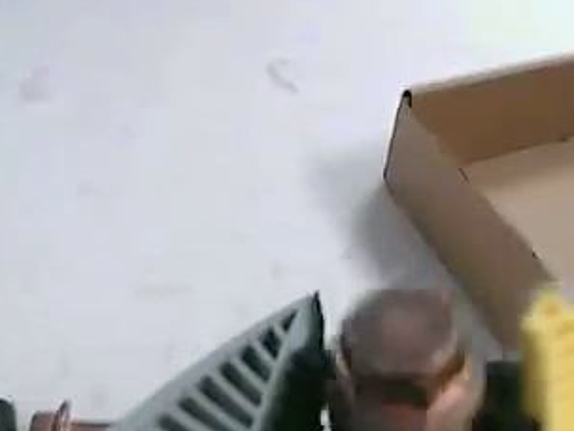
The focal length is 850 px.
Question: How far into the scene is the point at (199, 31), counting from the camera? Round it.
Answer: Around 0.49 m.

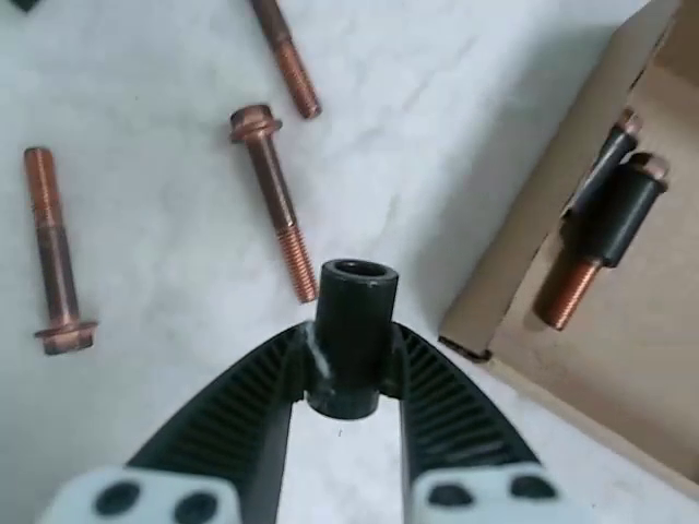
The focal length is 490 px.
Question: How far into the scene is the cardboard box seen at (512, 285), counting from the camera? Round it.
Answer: Around 0.17 m.

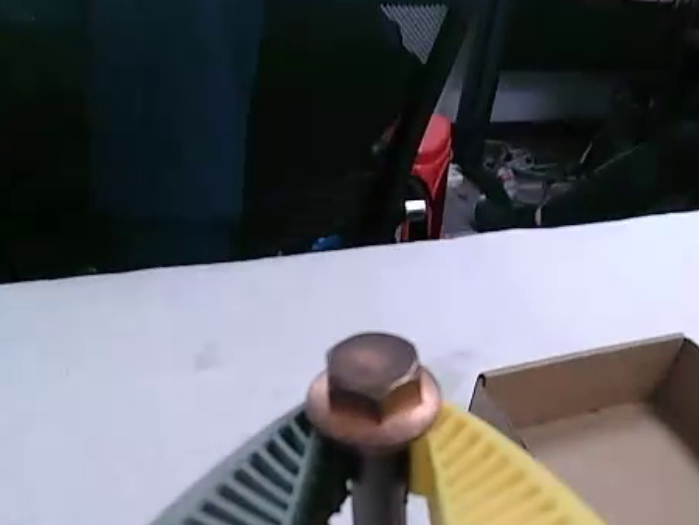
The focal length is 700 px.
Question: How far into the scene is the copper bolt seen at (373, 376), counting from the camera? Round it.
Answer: Around 0.11 m.

